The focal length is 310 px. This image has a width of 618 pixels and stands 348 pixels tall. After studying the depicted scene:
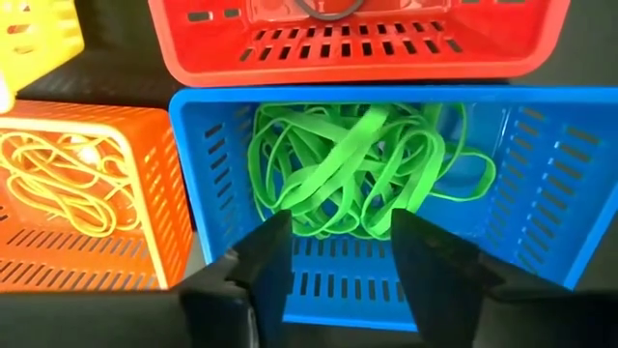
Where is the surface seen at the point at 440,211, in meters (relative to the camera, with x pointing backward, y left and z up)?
(-0.173, -0.074, -0.021)

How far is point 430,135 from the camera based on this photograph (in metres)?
0.131

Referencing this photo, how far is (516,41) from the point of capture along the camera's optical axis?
9.2 cm

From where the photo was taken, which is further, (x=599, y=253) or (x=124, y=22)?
(x=599, y=253)

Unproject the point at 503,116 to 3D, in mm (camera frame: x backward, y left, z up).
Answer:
(-149, -94, 27)

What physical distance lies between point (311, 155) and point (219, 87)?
0.193 feet

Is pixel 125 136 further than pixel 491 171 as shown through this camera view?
No

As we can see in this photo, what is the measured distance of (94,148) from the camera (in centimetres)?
17.7

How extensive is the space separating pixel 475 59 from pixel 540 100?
2.3 centimetres

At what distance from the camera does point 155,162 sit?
14.0 cm

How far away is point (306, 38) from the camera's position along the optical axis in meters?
0.122

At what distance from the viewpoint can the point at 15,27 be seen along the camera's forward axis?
112 millimetres

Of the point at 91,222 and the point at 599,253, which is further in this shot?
the point at 91,222

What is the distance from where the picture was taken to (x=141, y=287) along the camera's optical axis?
0.592 feet

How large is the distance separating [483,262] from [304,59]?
7.7cm

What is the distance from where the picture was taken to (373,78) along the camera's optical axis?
9.5 cm

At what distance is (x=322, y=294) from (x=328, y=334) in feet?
0.328

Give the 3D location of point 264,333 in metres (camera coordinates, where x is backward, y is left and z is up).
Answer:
(-0.070, 0.010, -0.036)

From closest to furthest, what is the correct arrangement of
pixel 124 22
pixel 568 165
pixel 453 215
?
pixel 568 165 → pixel 124 22 → pixel 453 215

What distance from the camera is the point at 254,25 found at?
0.451 ft

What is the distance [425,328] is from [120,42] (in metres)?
0.180

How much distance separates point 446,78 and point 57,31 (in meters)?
0.155

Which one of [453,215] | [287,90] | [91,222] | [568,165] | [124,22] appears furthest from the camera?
[91,222]
